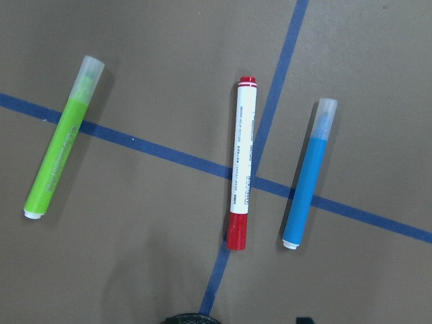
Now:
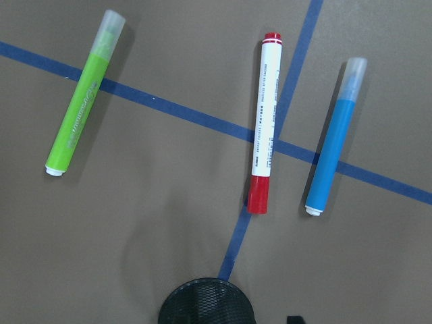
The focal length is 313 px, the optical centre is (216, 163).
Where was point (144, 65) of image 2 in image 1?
[123, 107]
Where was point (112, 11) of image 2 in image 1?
[91, 57]
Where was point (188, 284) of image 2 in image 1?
[170, 320]
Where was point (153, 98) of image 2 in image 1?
[132, 138]
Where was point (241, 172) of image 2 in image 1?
[220, 208]
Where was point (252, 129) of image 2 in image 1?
[229, 167]
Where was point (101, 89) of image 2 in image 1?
[81, 131]
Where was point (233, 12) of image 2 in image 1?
[209, 55]
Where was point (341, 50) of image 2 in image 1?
[313, 91]
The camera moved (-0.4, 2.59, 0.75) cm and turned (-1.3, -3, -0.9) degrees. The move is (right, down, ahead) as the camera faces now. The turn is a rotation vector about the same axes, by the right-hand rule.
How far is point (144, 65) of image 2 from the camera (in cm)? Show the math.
Same point in image 1: (123, 107)
Lens distortion: small
Corrected for the turn = (123, 107) rotated by (1.3, 3, 0.9) degrees = (141, 99)
Disparity in y = 99 − 65 = 34 px
Pixels from centre = 99 − 163 = -64 px
Depth = (focal length × move down − pixels from centre × move ahead) ÷ disparity = (313 × 2.59 − (-64) × 0.75) ÷ 34 = (810.67 − (-48)) ÷ 34 = 858.67 ÷ 34 = 25.3 cm
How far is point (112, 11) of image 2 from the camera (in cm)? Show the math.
Same point in image 1: (91, 57)
Lens distortion: small
Corrected for the turn = (91, 57) rotated by (1.3, 3, 0.9) degrees = (110, 49)
Disparity in y = 49 − 11 = 38 px
Pixels from centre = 49 − 163 = -114 px
Depth = (focal length × move down − pixels from centre × move ahead) ÷ disparity = (313 × 2.59 − (-114) × 0.75) ÷ 38 = (810.67 − (-85.5)) ÷ 38 = 896.17 ÷ 38 = 23.6 cm
